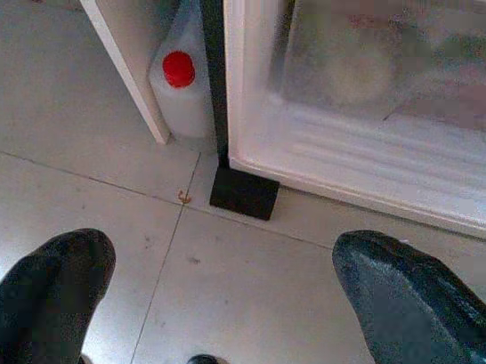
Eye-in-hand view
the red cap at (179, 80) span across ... 0.040 m
